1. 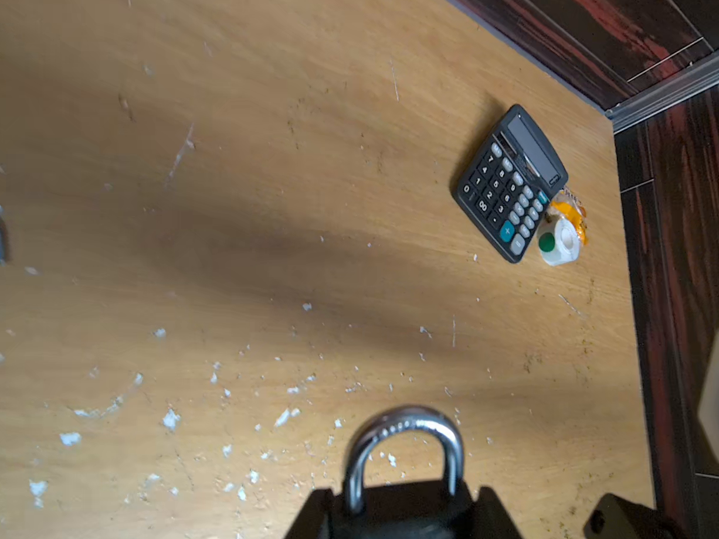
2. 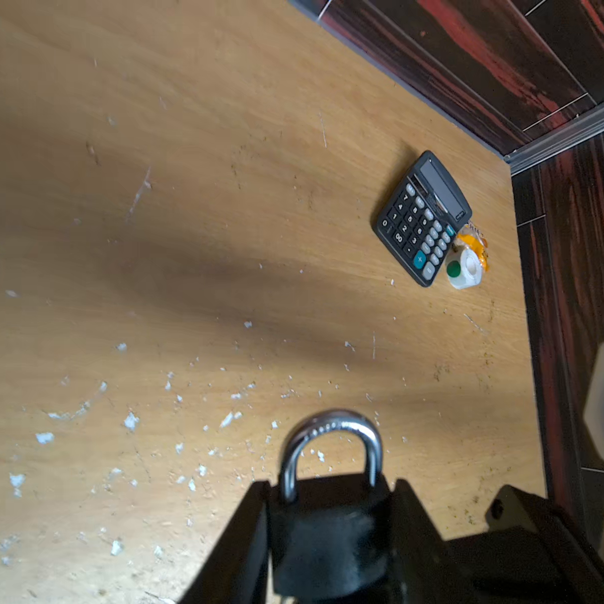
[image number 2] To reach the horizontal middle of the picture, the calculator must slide left.
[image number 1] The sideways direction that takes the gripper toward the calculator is right.
